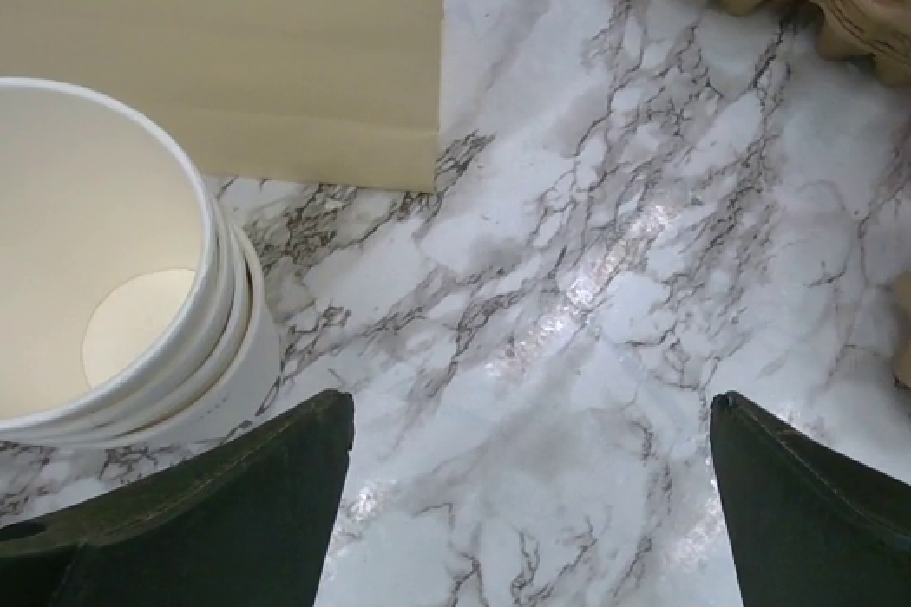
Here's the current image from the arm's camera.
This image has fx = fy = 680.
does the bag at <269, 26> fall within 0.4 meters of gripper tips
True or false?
true
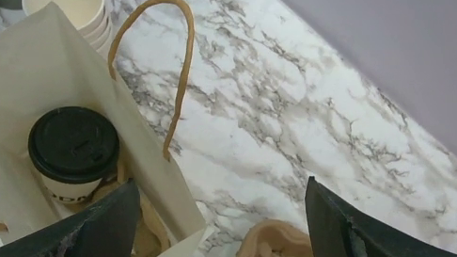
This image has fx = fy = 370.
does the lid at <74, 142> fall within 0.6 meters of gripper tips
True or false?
true
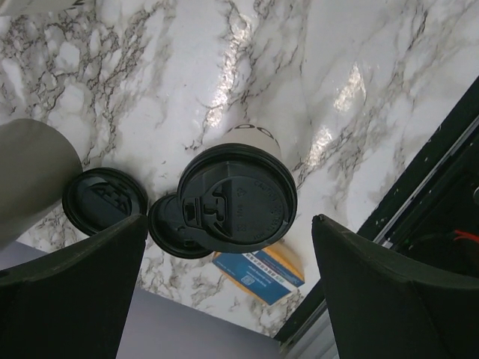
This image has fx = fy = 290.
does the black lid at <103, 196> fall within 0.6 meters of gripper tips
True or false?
true
